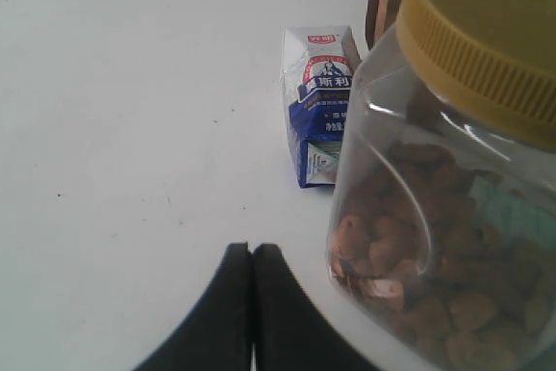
**Question:** Suppose the jar near (450, 192) gets flicked horizontally so it crosses the whole picture before leaving. Does it go left or right?
**Answer:** left

**Question:** Would the jar near (450, 192) sit on the left once the photo is rotated through 180 degrees?
**Answer:** yes

